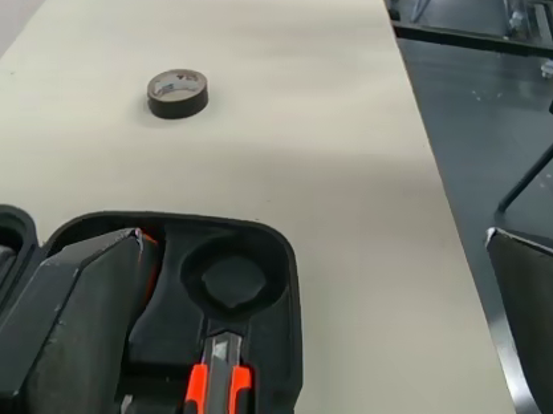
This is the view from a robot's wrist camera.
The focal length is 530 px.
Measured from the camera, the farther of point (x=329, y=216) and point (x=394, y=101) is point (x=394, y=101).
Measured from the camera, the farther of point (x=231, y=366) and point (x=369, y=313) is point (x=369, y=313).
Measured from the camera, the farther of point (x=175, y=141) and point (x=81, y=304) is point (x=175, y=141).
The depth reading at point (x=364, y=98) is 46 cm.
